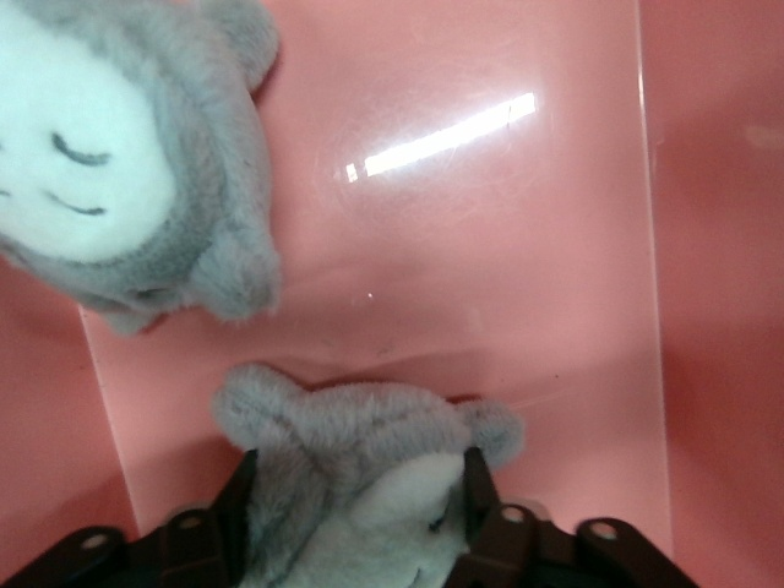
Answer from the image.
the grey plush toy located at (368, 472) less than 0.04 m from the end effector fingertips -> yes
